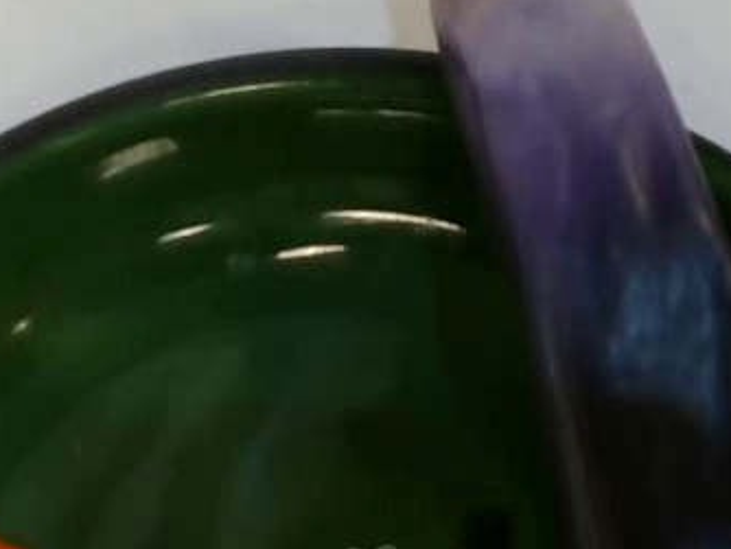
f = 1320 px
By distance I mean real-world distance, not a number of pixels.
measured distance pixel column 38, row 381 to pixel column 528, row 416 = 8.7 cm.
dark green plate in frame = YES.
